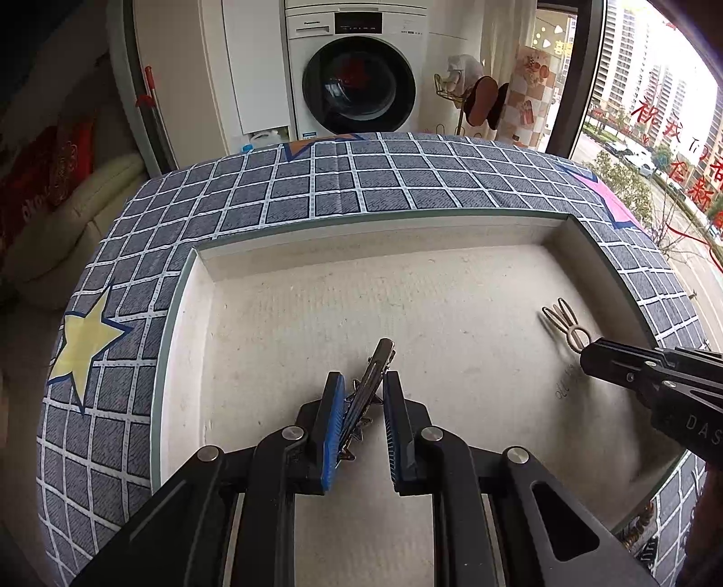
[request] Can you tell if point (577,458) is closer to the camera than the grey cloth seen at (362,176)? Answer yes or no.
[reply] Yes.
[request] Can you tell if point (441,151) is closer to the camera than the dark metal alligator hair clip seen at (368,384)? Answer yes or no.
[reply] No.
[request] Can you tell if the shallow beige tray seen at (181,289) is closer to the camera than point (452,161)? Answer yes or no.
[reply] Yes.
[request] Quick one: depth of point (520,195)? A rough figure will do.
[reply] Roughly 25 cm.
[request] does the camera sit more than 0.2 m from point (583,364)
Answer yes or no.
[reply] No.
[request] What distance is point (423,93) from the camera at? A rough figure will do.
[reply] Roughly 98 cm.
